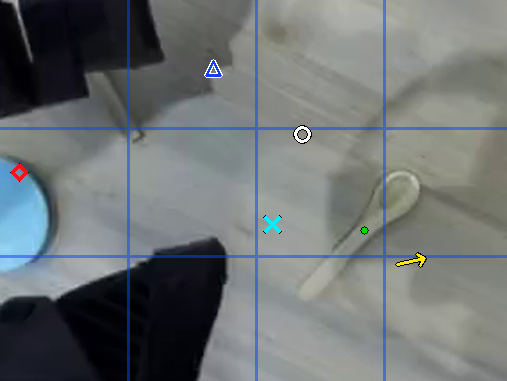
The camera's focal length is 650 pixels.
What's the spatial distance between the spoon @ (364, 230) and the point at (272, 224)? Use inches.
about 2.4 inches
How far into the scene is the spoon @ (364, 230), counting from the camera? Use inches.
about 16.5 inches
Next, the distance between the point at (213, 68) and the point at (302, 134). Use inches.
about 2.8 inches
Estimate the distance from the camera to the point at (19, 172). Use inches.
about 18.4 inches
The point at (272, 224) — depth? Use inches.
about 17.2 inches
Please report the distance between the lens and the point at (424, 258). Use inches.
about 16.3 inches
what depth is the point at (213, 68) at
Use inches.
about 16.9 inches
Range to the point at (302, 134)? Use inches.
about 16.6 inches
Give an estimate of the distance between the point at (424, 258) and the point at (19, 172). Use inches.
about 10.8 inches
